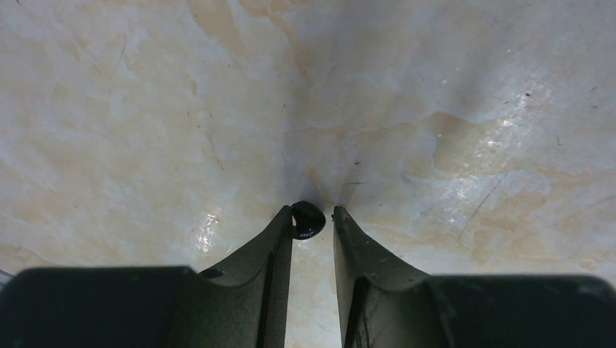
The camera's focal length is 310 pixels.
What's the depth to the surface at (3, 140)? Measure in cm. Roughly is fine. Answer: The depth is 18 cm.
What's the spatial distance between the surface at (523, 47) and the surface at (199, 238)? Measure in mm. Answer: About 180 mm.
